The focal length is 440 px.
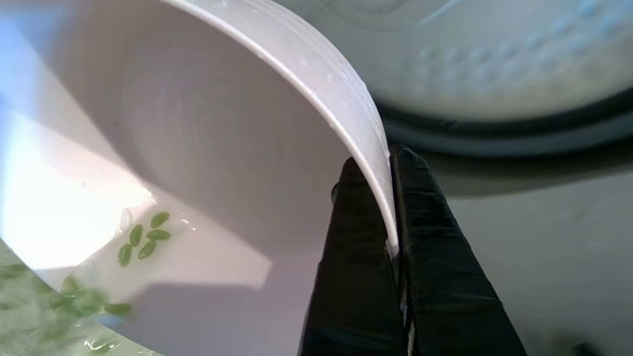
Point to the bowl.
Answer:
[121, 137]

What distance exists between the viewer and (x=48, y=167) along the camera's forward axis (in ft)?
0.528

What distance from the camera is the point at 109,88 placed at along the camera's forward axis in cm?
15.8

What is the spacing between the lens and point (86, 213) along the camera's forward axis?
0.173 meters

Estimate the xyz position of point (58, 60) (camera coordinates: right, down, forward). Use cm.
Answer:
(-8.0, -3.6, 14.2)

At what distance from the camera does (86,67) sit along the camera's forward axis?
0.149 m

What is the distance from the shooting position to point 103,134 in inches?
6.62

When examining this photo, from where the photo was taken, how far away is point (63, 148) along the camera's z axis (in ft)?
0.534

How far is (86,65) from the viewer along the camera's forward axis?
149 millimetres

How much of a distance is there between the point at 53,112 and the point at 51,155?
16 millimetres

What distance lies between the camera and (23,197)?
15.8 centimetres

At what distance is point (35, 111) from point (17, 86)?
0.035 ft

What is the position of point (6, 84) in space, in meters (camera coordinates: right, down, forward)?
(-0.093, -0.028, 0.140)
